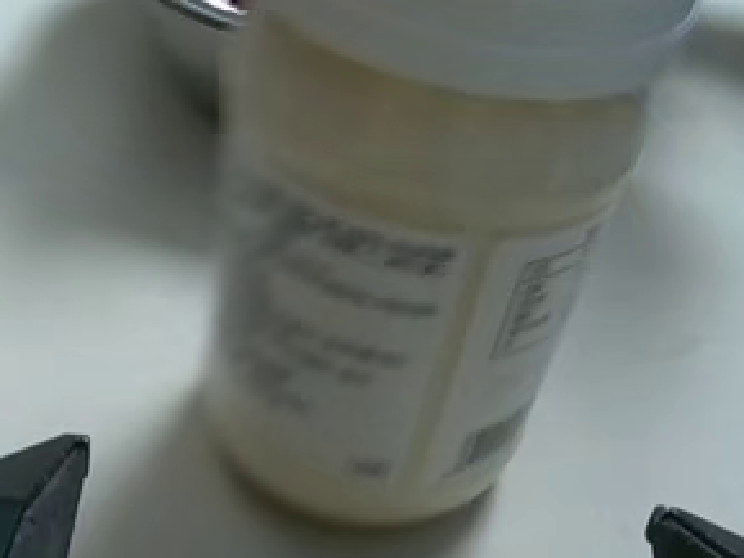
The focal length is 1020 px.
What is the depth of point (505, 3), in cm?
11.5
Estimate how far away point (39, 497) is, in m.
0.09
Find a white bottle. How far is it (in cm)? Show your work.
Position in the image: (441, 189)
Opposite edges: (226, 140), (625, 185)
Size in the image = √((625 - 226)² + (185 - 140)²) = 402 px
Actual size ≈ 5.4 cm
Distance from the camera = focal length × actual size / size in the image = 1020 × 5.4 / 402 = 13.7 cm
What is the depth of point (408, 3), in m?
0.12
